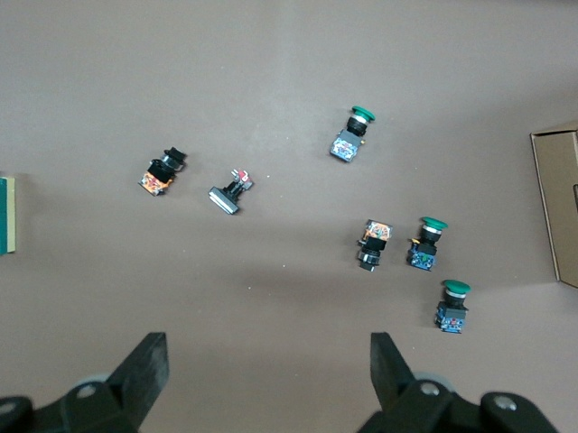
<question>How far off is pixel (335,133) from whoever took this picture? Tell me briefly.</question>
<answer>Approximately 21.0 inches.</answer>
<question>distance from pixel (195,357) to pixel (170,217)? Tell me briefly.</question>
<answer>About 9.4 inches.</answer>
<question>the depth at pixel (460,194)? Tell me briefly.</question>
<answer>Approximately 21.3 inches.</answer>
<question>Distance to pixel (498,166) exceeds distance to pixel (125,371) by how much? Tell me briefly.</question>
<answer>Around 16.4 inches, I think.</answer>
<question>So how far away from us is pixel (170,217) in this picture? Answer in a sentence.</question>
<answer>Pixel (170,217) sits about 21.9 inches away.</answer>
